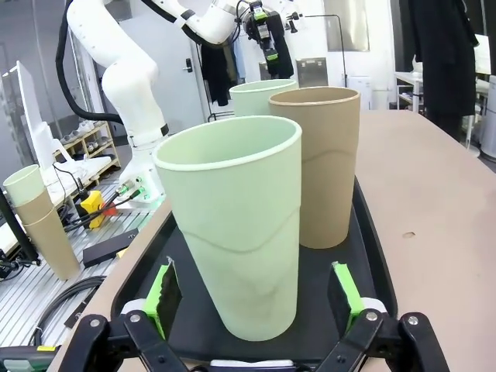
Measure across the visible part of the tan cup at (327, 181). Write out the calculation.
True span ≈ 16.8 cm
Opposite edges: (312, 87), (338, 243)
Span in pixels = √((338 - 312)² + (243 - 87)²) = 158 px
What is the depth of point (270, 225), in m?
0.146
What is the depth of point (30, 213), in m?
0.416
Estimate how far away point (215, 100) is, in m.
3.759
